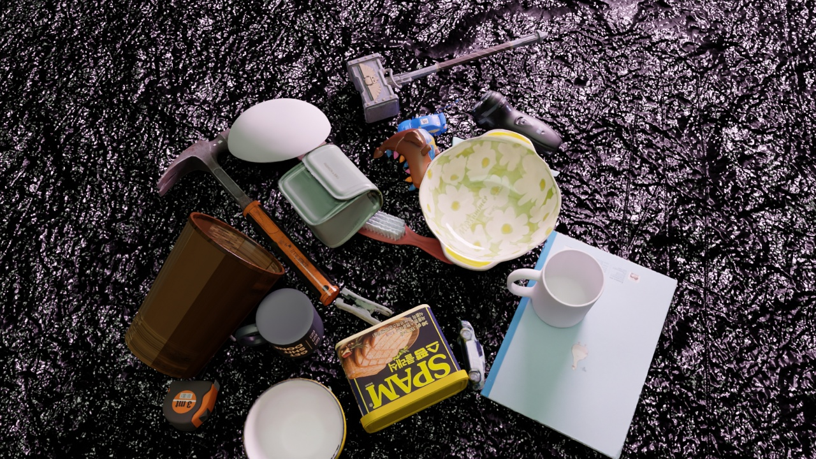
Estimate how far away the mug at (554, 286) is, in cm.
73.5
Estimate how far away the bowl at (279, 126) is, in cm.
84.1
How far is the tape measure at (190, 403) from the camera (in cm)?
72.7
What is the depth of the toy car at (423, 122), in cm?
87.4
